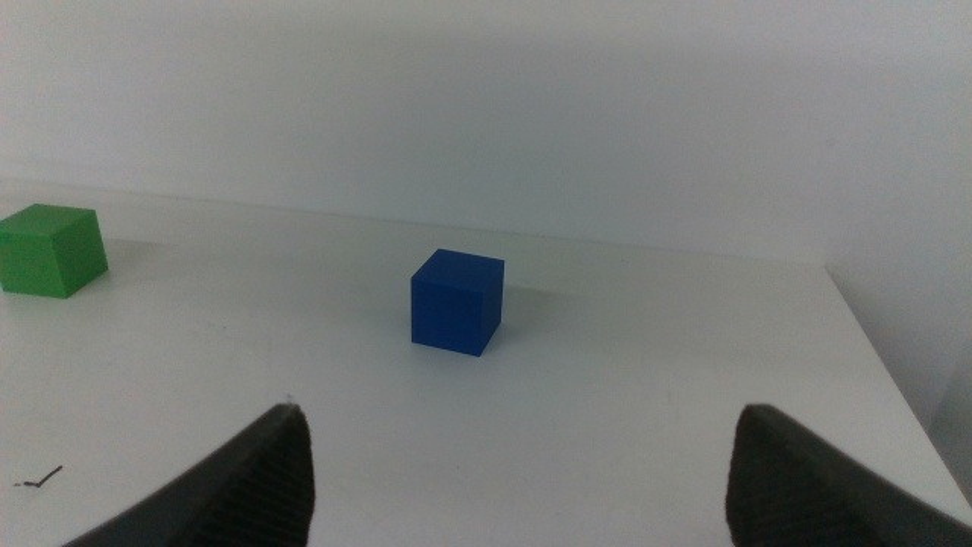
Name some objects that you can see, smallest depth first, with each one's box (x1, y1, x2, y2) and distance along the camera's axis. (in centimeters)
- blue cube: [412, 249, 504, 357], 44.6 cm
- green cube: [0, 204, 108, 298], 49.1 cm

